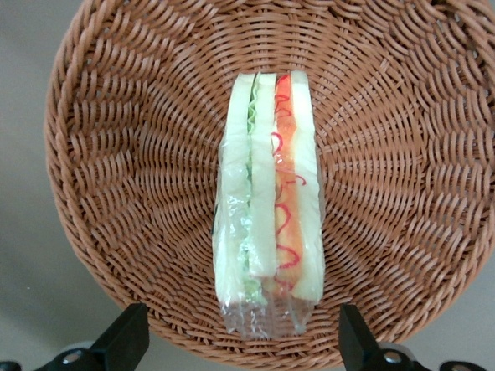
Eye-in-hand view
How far to the left or right of where the gripper is pointing is the basket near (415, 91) (m)?
right 0.113
After going 0.12 meters forward, am I still short of the basket?
no
